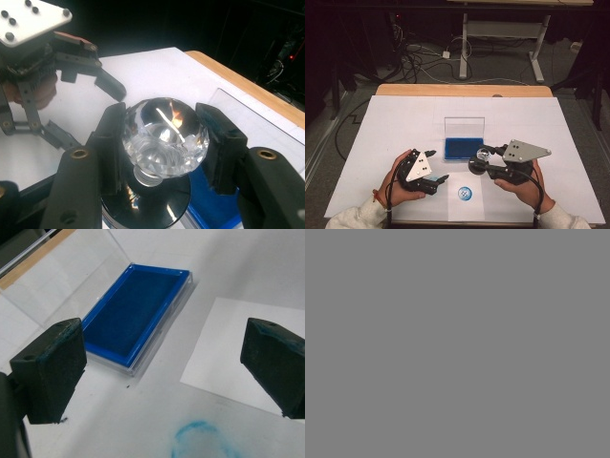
Q1. Find the depth of point (26, 106).
A1. 18.6 cm.

Q2. distance camera point (302, 124)
A2. Roughly 44.2 cm from the viewpoint.

Q3. Range to point (92, 12)?
A3. 99.0 cm, roughly.

Q4. Any idea how far point (26, 106) is from point (193, 58)?
A4. It's about 49.5 cm.

Q5. Point (264, 87) and point (258, 40): distance?
A5. approx 56.7 cm

